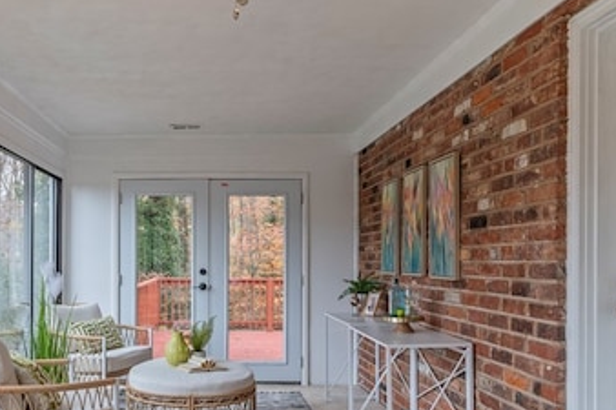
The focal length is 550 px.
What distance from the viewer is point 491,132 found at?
2918 millimetres

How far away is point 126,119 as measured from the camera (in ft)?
14.4

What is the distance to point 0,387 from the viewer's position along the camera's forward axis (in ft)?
6.98

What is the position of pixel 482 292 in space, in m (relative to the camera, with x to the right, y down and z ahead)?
(0.82, 0.44, 2.92)

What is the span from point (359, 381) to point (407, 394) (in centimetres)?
102

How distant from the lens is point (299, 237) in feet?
17.2

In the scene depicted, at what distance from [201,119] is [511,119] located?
250 cm

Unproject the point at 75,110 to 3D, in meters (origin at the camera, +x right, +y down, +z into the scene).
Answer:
(-1.79, -0.74, 4.06)

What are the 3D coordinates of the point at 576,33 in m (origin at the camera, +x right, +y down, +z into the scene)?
(0.97, -0.63, 2.35)

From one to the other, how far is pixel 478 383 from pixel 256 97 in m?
2.29

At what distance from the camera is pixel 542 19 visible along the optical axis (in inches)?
100

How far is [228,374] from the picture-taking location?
130 inches

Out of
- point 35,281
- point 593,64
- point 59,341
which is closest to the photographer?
point 593,64

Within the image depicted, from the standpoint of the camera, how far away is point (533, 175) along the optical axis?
8.37 ft

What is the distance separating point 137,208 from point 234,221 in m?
0.93

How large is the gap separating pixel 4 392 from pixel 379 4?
2.36m

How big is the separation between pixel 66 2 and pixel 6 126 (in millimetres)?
1495

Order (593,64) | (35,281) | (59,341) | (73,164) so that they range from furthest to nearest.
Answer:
1. (73,164)
2. (35,281)
3. (59,341)
4. (593,64)

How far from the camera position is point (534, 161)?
2.55 metres

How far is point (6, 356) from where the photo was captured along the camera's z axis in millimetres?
2234

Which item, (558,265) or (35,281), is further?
(35,281)

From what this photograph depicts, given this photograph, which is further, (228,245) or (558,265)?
(228,245)

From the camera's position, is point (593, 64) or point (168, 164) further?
point (168, 164)
